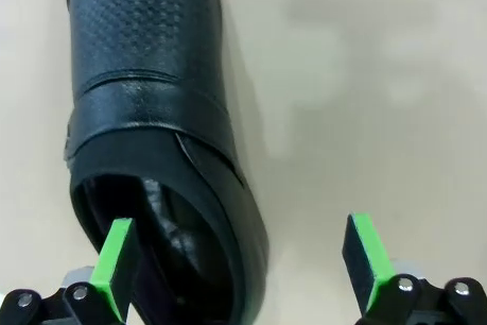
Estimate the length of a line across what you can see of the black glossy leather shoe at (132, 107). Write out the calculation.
Real span ≈ 7.3 cm
Edge pixels: (70, 120), (223, 90)
Apparent span = √((223 - 70)² + (120 - 90)²) = 156 px
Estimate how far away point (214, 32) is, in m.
0.191
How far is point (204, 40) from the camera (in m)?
0.178
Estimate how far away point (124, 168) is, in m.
0.141
